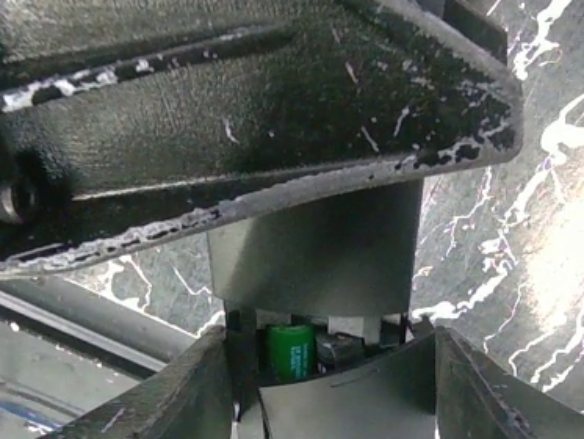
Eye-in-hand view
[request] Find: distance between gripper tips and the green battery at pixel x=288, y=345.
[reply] approx 1 in
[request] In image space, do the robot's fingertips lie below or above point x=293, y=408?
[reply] above
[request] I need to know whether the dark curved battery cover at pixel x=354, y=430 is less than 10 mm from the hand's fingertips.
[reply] no
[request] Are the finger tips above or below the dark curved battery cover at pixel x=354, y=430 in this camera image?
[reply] above
